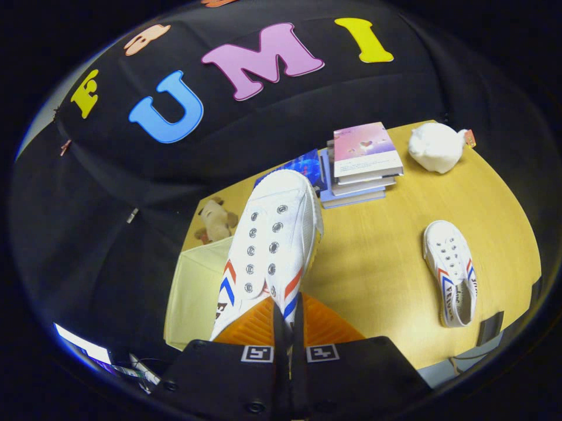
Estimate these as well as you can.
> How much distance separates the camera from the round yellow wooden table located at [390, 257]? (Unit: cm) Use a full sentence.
Seen from the camera, the round yellow wooden table located at [390, 257] lies at a depth of 32.9 cm.
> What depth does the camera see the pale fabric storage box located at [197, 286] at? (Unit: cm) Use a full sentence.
Relative to the camera, the pale fabric storage box located at [197, 286] sits at a depth of 41.0 cm.
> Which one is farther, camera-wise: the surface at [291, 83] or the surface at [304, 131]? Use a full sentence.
Of the surface at [291, 83] and the surface at [304, 131], the more distant from the viewpoint is the surface at [304, 131].
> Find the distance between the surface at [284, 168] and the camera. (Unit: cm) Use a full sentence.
The distance between the camera and the surface at [284, 168] comes out to 63.6 cm.
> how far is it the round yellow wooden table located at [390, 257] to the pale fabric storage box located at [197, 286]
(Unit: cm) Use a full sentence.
Going straight from the round yellow wooden table located at [390, 257] to the pale fabric storage box located at [197, 286] covers 44.9 cm.
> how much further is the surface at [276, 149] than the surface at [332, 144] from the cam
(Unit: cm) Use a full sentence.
From the viewpoint, the surface at [276, 149] is farther than the surface at [332, 144] by approximately 21.0 cm.
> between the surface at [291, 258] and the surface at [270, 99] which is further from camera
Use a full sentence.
Between the surface at [291, 258] and the surface at [270, 99], the one lying at greater depth is the surface at [270, 99].
